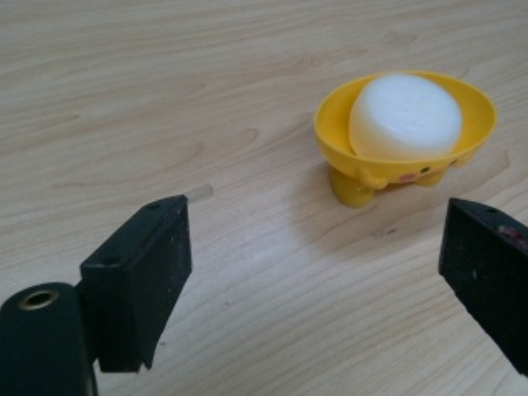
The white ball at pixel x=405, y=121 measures 7 cm across.
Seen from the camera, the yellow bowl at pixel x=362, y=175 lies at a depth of 21 cm.
